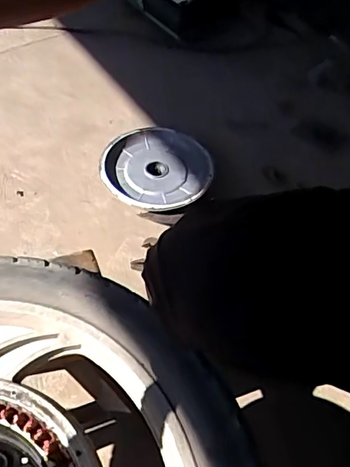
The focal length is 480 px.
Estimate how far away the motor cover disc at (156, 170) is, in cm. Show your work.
Edge pixels: (99, 169), (214, 169)
Real size ≈ 23.5 cm
Size in pixels = 214 − 99 = 115 px
Distance from the camera = focal length × real size / size in pixels = 480 × 23.5 / 115 = 98.1 cm
